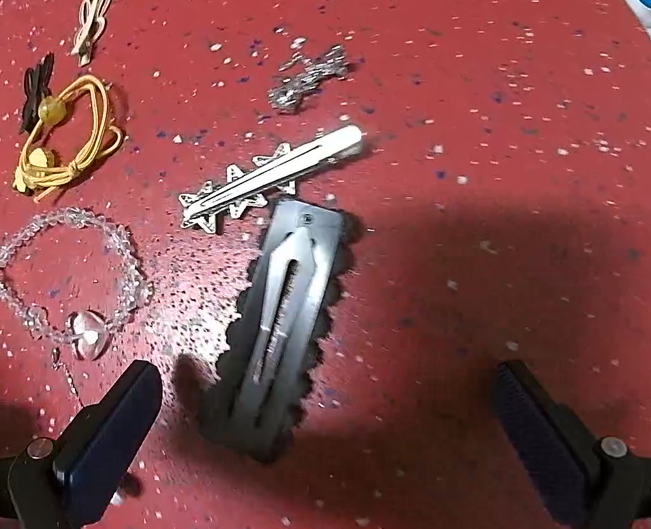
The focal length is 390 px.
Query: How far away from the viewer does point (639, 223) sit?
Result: 0.113 m.
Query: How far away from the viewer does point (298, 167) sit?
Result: 0.119 m.
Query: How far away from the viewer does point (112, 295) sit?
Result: 0.126 m.
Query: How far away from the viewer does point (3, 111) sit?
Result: 0.145 m.
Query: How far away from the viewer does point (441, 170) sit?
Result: 0.122 m.
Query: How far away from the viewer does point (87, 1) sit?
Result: 0.148 m.
